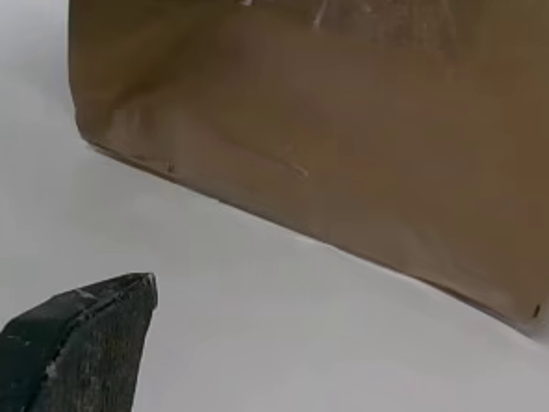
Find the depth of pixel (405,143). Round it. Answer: 25 cm
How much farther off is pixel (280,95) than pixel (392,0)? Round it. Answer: 4 cm
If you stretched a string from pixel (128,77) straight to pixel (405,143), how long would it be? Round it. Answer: 12 cm
